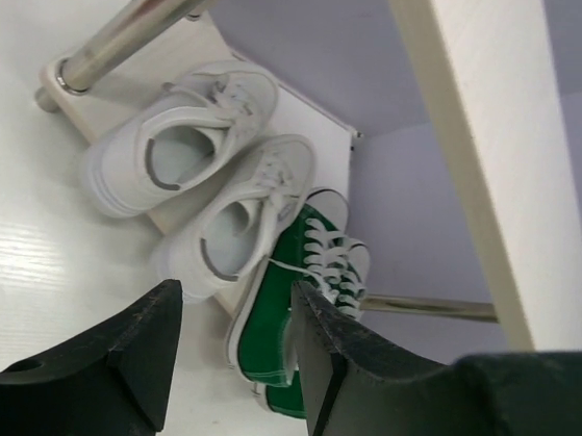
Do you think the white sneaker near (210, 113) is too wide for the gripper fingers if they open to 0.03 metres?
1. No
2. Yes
2. Yes
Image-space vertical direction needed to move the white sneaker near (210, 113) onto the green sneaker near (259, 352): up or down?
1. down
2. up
1. down
